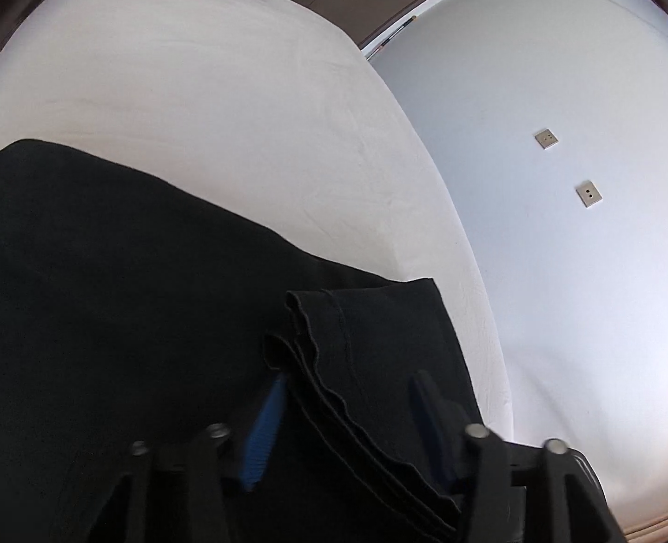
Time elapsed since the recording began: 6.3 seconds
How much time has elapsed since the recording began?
6.3 seconds have elapsed since the recording began.
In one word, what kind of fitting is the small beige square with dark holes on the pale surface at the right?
Outlet
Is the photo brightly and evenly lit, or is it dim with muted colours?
Dim with muted colours
Now determine: the point at (527,451) or the white bed @ (207,109), which is farther from the camera?
the white bed @ (207,109)
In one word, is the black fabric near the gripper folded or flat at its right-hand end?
Folded
